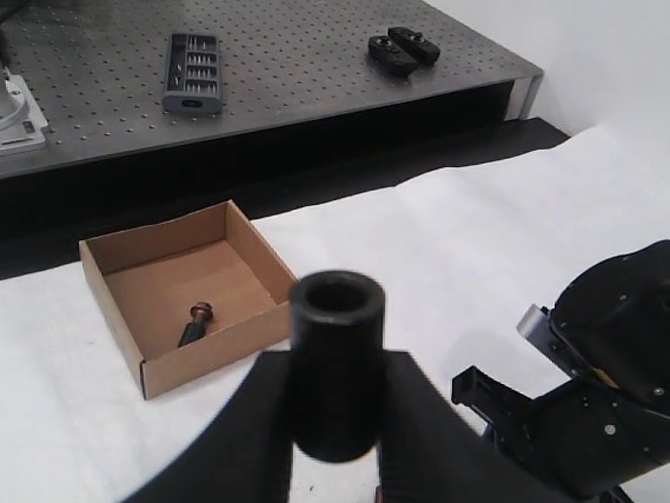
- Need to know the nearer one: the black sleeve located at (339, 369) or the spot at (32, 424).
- The black sleeve located at (339, 369)
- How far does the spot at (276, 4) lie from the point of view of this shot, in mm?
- Roughly 979 millimetres
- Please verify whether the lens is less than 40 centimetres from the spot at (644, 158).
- No
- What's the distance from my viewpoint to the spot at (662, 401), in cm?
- Roughly 28.3 centimetres
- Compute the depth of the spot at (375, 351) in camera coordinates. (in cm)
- Roughly 10.7 centimetres
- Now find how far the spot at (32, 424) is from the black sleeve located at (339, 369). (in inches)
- Roughly 16.4 inches
